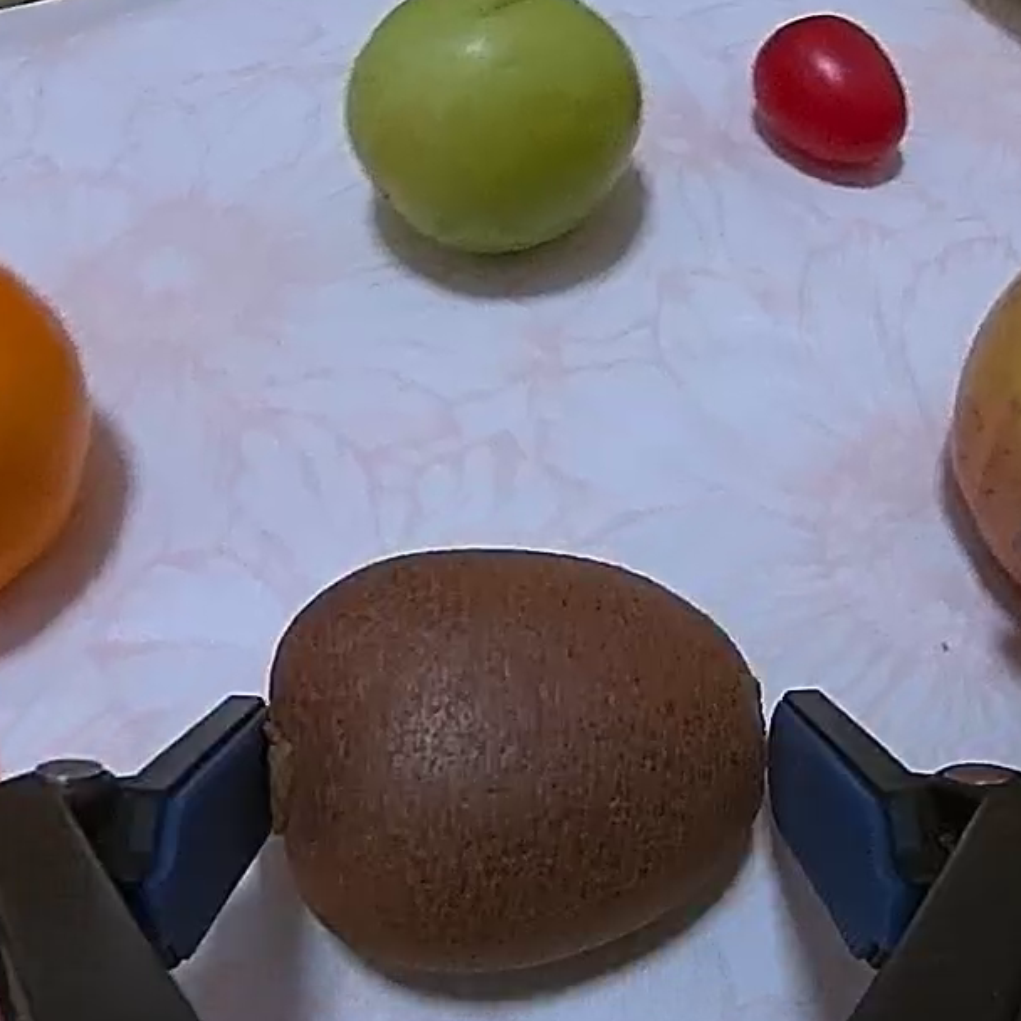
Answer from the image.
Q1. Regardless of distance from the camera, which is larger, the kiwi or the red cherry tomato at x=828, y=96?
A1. the kiwi

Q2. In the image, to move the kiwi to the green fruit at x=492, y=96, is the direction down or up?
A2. up

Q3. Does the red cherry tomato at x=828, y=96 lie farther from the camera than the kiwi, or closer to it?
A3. farther

